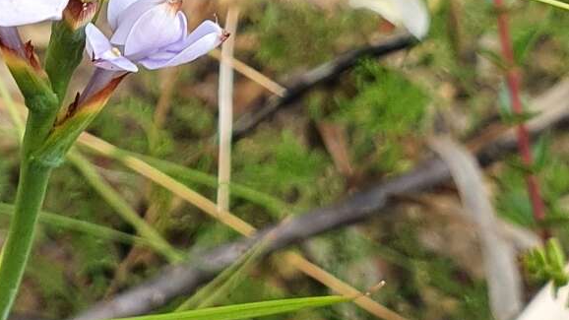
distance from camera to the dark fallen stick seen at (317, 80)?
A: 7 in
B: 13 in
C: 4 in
B
